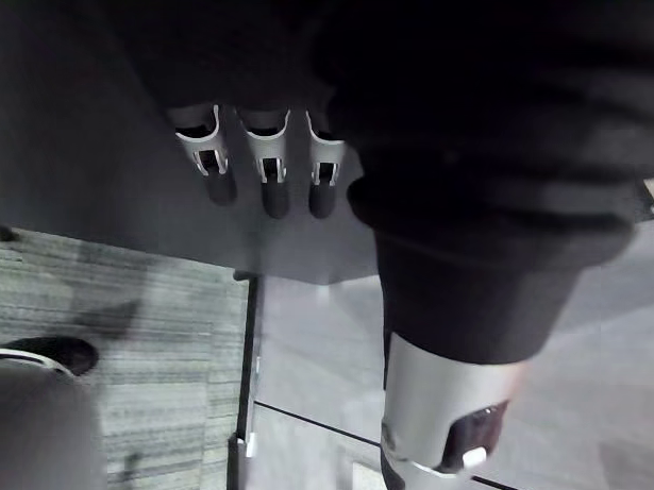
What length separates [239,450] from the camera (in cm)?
63.2

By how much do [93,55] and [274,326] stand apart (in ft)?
2.060

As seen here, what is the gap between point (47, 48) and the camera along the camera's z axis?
4.39 inches

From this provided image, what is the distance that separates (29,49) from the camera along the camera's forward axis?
11.2 centimetres

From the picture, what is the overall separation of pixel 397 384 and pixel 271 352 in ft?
2.158

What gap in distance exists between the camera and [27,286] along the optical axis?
1.626ft

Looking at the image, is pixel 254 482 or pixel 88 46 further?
pixel 254 482

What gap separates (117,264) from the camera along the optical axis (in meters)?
0.574

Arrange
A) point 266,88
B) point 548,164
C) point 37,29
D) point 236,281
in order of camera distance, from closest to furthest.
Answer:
1. point 548,164
2. point 266,88
3. point 37,29
4. point 236,281

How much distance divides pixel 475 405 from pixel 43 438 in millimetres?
138

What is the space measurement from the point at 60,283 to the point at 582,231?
66.2 cm

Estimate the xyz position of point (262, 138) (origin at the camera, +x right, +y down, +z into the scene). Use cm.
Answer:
(-2.4, -4.0, 12.3)

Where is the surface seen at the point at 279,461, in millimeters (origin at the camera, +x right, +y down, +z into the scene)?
(-95, 432, 627)

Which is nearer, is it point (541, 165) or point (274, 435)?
point (541, 165)

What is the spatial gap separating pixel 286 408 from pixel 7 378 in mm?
554

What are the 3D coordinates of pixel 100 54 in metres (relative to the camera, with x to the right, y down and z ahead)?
(-0.078, -0.065, 0.116)

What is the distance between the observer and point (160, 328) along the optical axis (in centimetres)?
60.1

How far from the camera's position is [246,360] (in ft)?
2.174

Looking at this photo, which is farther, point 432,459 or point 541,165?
point 432,459

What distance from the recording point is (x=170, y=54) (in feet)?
0.202

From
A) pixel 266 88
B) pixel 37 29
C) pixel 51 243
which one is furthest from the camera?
pixel 51 243

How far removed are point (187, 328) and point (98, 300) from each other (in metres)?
0.154

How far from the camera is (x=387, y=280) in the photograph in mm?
64
